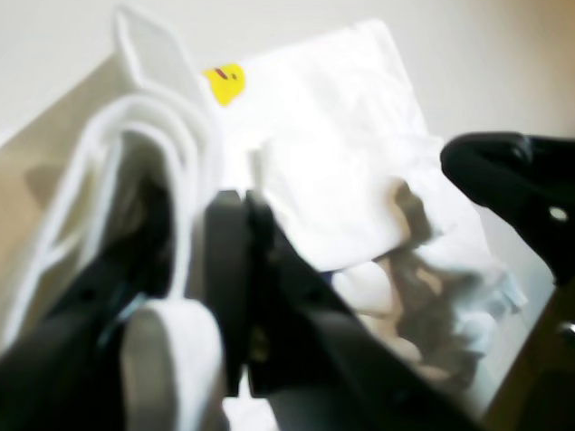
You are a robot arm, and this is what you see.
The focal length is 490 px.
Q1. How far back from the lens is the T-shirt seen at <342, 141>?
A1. 32.0 cm

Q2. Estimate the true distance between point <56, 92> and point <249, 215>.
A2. 13.6 cm

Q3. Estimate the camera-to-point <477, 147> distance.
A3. 27.3 cm

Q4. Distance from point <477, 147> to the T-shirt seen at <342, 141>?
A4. 7.9 cm

